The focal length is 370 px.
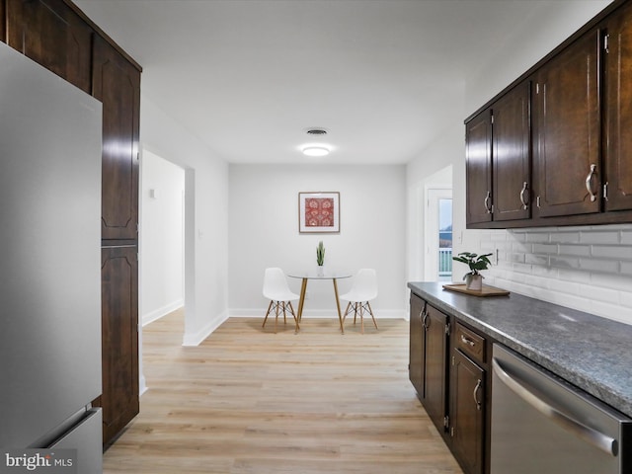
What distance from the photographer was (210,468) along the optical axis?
6.53 ft

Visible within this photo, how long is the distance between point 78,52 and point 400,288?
16.0 feet

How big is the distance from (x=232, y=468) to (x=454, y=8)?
2.63 meters

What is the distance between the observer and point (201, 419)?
2525 millimetres

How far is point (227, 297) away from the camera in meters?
5.66

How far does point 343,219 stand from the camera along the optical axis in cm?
571

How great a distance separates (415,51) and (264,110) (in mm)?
1452

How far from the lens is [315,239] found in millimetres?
5715

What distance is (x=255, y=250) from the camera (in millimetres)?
5703

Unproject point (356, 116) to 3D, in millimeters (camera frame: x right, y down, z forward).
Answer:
(376, -1110, 3387)

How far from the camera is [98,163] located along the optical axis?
3.77ft

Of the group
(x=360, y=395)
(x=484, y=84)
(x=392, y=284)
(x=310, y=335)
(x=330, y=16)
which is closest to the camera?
(x=330, y=16)

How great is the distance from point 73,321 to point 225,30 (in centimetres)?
169

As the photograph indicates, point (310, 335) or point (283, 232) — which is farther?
point (283, 232)

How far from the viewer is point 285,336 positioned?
464cm

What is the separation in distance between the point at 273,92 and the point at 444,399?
7.92 feet

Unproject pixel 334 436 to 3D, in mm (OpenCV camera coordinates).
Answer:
(114, 1253, 2312)

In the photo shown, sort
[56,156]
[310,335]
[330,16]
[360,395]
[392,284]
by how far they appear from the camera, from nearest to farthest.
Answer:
[56,156], [330,16], [360,395], [310,335], [392,284]

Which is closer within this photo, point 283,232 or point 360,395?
point 360,395

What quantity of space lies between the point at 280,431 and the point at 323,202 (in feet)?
12.4

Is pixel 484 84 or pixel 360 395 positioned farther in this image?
pixel 360 395

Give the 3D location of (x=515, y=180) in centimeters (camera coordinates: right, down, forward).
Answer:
(103, -29, 189)

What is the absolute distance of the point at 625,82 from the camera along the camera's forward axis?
1223 millimetres
